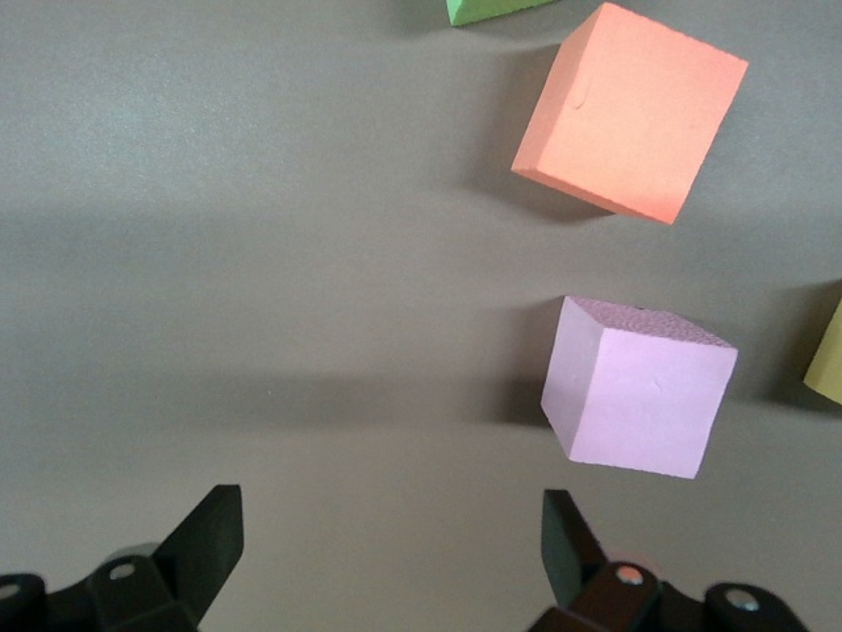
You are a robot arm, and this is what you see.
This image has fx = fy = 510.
Q1. How far do the fingertips need to slide left or right to match up with the block at (638, 378)?
A1. right 102 millimetres

Q2. How far ahead of your fingertips is the block at (638, 378), counting only the way the gripper faces?
A2. about 56 millimetres

Q3. According to the camera on the gripper, do we move up or down to point at the block at (638, 378)?
A3. up

